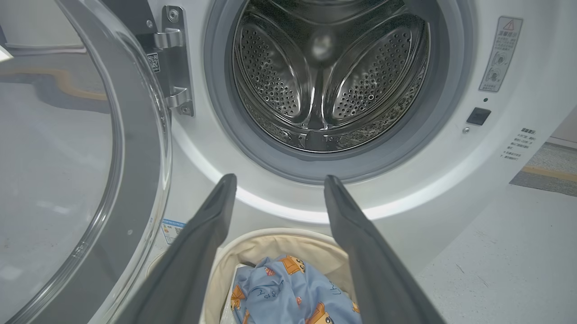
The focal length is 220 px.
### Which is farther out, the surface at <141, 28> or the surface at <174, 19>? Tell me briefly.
The surface at <174, 19> sits farther back.

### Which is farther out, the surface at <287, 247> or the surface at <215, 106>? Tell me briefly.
The surface at <287, 247> sits farther back.

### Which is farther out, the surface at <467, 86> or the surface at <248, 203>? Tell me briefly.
The surface at <248, 203> sits farther back.

